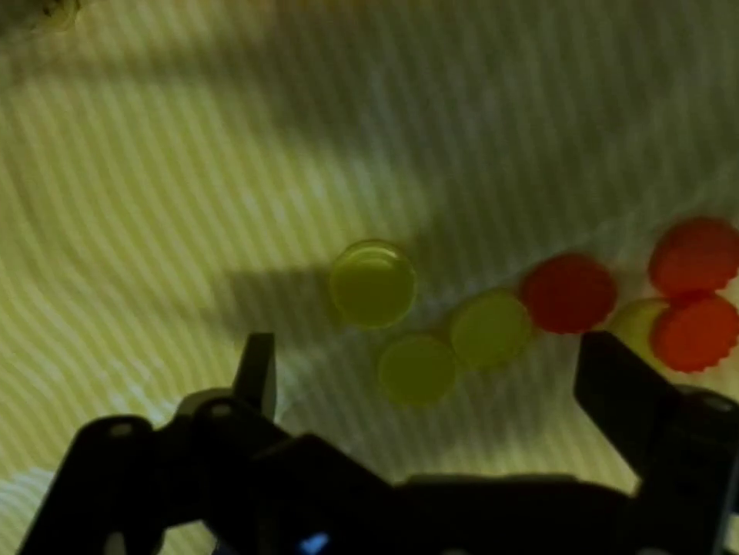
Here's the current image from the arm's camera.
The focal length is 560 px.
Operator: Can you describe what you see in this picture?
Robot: My open black gripper is at the bottom of a dim view of red and yellow-green round discs scattered on a striped, yellowish surface with shadows across it.
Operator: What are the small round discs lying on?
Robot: The discs are lying on a striped, yellowish surface that looks like cloth.
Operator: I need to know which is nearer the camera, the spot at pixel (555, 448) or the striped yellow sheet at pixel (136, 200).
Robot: striped yellow sheet at pixel (136, 200)
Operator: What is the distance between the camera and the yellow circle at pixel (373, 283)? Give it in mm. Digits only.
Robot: 205
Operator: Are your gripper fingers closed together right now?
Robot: No, my gripper fingers are spread apart with a gap between them.
